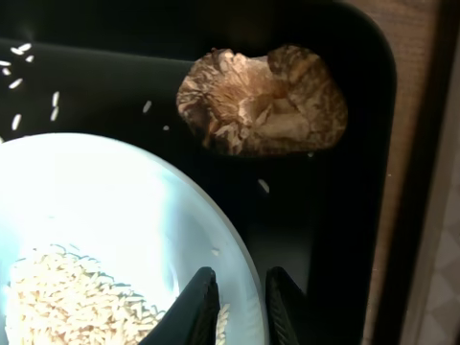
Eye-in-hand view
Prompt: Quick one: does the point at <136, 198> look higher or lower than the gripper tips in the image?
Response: higher

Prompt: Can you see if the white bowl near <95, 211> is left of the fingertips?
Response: yes

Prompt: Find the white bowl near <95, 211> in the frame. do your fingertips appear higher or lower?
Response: lower

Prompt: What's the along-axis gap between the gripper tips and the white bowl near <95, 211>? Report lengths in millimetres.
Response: 25

